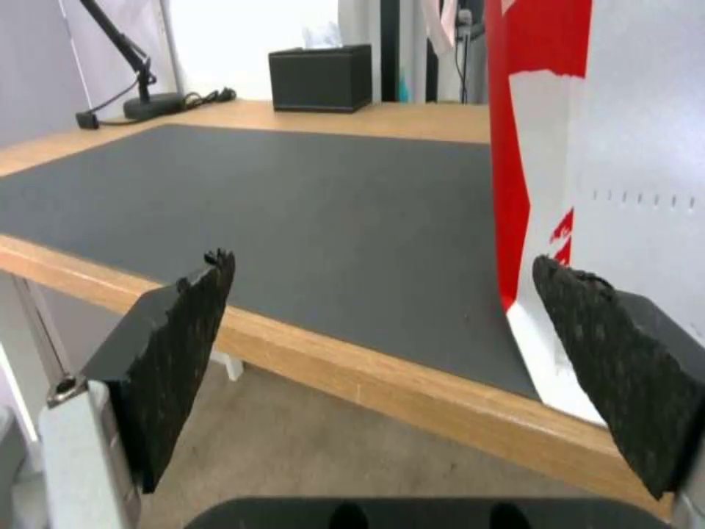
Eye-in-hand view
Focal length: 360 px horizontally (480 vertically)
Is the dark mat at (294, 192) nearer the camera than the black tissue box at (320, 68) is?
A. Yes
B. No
A.
